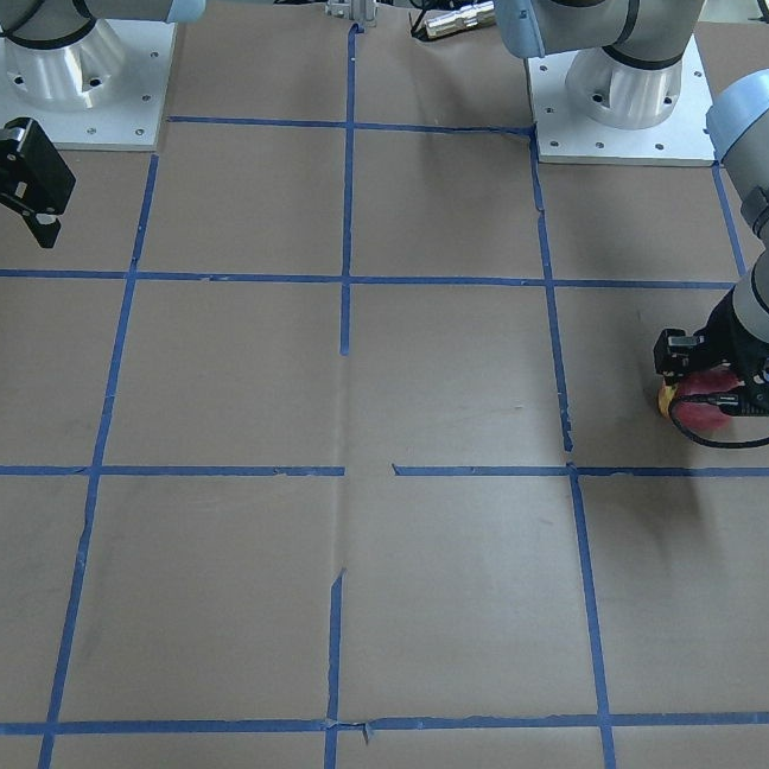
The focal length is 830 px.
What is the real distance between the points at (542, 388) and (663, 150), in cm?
39.6
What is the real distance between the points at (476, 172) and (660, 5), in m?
0.29
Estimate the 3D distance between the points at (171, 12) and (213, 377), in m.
0.42
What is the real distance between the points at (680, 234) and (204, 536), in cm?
66.8
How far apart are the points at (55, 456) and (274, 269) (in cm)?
31.6
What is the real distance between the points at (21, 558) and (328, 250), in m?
0.46
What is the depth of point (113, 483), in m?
0.84
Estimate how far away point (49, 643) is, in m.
0.76
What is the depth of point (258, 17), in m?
1.19
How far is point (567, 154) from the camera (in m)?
1.08
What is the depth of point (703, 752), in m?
0.74
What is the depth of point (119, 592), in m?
0.78
